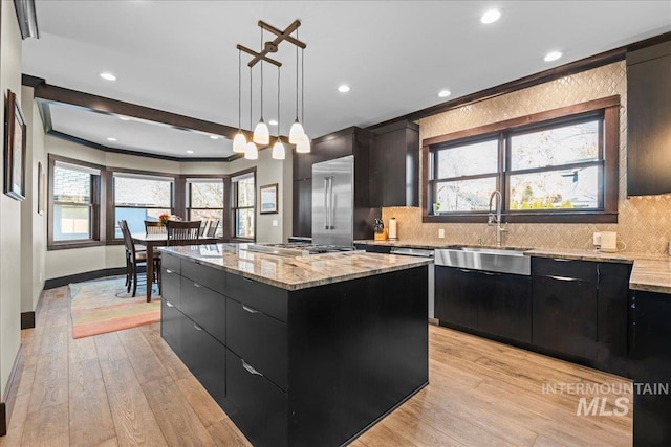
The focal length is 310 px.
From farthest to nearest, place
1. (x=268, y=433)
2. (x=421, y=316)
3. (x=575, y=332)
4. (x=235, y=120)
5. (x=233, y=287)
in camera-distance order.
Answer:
(x=235, y=120) > (x=575, y=332) > (x=421, y=316) > (x=233, y=287) > (x=268, y=433)

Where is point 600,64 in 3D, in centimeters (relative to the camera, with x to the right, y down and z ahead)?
(242, -145, 284)

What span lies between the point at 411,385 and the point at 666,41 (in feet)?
10.8

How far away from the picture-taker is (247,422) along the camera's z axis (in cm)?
165

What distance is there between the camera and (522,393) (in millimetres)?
2115

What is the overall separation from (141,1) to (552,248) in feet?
13.2

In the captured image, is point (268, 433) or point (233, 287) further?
point (233, 287)

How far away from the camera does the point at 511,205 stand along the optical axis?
3.56 meters

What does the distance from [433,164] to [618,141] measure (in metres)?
1.92

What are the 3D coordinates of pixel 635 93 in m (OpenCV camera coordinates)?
(2.43, -1.05, 2.52)

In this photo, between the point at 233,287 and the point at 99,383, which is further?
the point at 99,383

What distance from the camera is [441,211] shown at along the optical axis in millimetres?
4211

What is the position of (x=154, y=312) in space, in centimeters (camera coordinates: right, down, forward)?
(-228, 112, 393)

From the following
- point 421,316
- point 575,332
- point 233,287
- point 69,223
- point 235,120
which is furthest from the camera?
point 69,223

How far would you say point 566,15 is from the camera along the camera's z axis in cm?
224

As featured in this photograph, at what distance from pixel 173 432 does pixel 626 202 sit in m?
3.85

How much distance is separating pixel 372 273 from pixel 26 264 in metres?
3.92

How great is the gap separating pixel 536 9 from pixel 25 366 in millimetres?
4664

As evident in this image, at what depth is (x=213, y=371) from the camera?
201 centimetres

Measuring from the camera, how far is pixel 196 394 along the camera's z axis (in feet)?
6.87

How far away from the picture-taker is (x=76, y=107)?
12.2 ft

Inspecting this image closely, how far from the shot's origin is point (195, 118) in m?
4.59

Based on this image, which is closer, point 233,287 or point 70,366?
point 233,287
